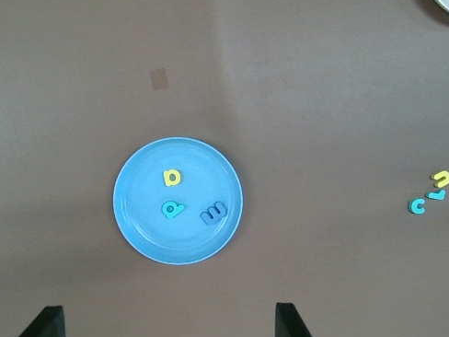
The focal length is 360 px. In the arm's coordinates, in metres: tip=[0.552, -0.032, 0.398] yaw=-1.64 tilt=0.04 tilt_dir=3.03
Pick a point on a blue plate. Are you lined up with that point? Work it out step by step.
Blue plate: at (178, 192)
Spot straight below the gripper: (188, 182)
Offset right in the picture ≈ -0.017 m
Offset up in the picture ≈ -0.015 m
Picture right, in the arm's axes = (cos(yaw), sin(yaw)) = (cos(-1.64), sin(-1.64)) = (-0.069, -0.998)
Picture up, in the arm's axes = (-sin(yaw), cos(yaw)) = (0.998, -0.069)
Move = offset right × picture right + offset up × picture up = -0.017 × (-0.069, -0.998) + (-0.015) × (0.998, -0.069) = (-0.014, 0.018) m
New position = tip + move = (0.552, -0.032) + (-0.014, 0.018) = (0.538, -0.014) m
Distance to move = √((-0.014)² + 0.018²) = 0.023 m
Lined up (within 0.02 m)? 0.023 ≥ 0.02, so no
